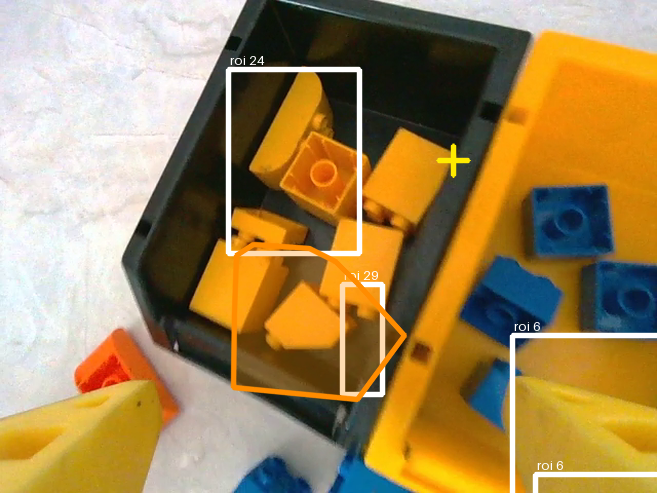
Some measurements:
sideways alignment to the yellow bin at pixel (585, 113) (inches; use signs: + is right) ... +4
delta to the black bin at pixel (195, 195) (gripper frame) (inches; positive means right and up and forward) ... [-2, +1, +4]
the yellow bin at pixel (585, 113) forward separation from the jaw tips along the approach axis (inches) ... 4
